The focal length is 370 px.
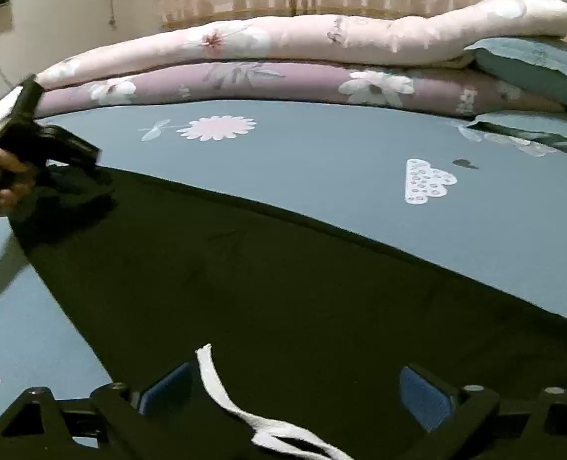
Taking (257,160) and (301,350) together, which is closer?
(301,350)

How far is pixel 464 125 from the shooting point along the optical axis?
2.209ft

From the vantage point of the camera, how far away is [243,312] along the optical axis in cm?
27.2

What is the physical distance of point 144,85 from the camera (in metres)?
0.936

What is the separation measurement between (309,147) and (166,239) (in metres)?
0.283

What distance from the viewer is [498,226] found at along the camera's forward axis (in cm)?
36.2

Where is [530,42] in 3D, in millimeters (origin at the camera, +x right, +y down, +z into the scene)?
(480, -401, 550)

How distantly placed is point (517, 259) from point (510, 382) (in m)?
0.164

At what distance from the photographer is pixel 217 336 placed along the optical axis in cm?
25.3

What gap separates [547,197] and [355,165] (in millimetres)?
280

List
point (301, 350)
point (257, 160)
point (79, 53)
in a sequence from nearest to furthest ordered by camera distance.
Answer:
point (301, 350) < point (257, 160) < point (79, 53)

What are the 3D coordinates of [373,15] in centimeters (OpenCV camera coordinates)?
(49.2, -125.2, 182.2)

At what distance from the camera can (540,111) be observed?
63.0cm

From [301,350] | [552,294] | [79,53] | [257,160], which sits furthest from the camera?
[79,53]

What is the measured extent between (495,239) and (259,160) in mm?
324

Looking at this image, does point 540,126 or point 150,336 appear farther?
point 540,126

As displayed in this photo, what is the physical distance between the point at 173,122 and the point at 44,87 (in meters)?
0.847

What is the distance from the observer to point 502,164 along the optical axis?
0.507 metres

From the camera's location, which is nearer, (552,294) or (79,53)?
(552,294)

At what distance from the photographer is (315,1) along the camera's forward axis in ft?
6.166

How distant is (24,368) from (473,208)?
0.486 metres

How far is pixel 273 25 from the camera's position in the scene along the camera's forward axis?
0.797 meters

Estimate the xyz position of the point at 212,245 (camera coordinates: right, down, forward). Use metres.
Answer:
(-0.067, 0.014, 0.346)
